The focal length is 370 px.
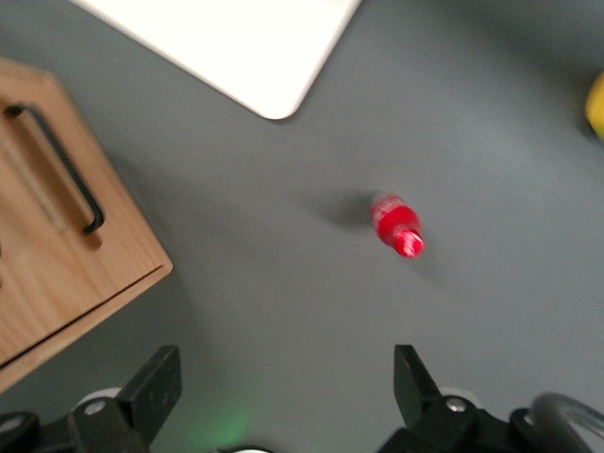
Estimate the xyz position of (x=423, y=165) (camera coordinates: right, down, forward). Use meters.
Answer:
(0.165, -0.087, 0.514)

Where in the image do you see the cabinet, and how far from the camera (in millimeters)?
(66,274), 393 millimeters

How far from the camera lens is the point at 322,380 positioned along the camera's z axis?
2.002 feet

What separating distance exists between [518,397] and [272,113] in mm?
591

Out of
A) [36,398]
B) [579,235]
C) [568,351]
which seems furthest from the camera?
[36,398]

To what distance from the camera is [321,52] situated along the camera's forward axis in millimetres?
490

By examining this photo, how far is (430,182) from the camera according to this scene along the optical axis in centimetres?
51.8

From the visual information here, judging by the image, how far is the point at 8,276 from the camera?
0.334 meters

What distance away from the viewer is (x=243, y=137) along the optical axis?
52.8cm

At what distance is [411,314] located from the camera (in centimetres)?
56.7

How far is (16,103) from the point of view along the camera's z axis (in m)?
0.440

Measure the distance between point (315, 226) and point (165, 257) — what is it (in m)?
0.246

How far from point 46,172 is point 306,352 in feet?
1.468

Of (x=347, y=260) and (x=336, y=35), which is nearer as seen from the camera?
(x=336, y=35)

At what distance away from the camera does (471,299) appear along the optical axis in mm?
552

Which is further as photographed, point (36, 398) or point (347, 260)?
point (36, 398)

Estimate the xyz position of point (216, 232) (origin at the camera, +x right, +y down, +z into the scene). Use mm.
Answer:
(-140, 9, 567)

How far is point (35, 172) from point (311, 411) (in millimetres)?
544
